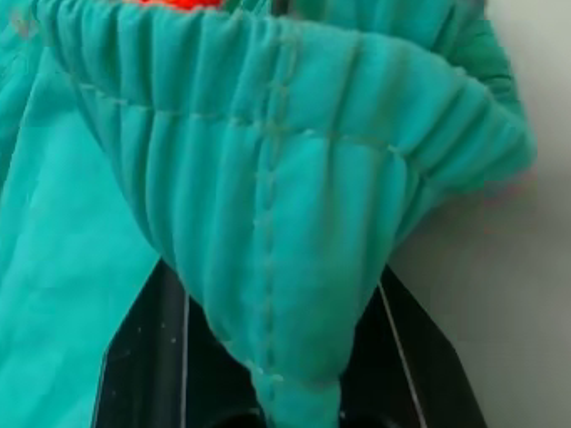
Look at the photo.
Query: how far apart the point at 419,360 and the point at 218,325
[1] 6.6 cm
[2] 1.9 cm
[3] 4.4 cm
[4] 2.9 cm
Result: [2] 1.9 cm
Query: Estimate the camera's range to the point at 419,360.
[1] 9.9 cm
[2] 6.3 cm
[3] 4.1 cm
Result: [2] 6.3 cm
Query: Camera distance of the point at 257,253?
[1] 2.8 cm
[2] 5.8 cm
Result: [2] 5.8 cm
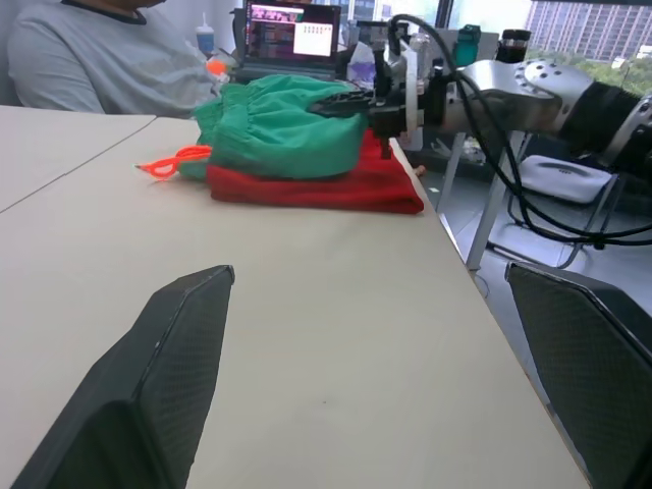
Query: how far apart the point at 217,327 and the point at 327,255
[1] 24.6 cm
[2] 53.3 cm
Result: [1] 24.6 cm
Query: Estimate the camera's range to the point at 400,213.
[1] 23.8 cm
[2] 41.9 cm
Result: [2] 41.9 cm
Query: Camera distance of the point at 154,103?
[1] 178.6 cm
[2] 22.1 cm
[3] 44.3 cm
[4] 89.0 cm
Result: [4] 89.0 cm
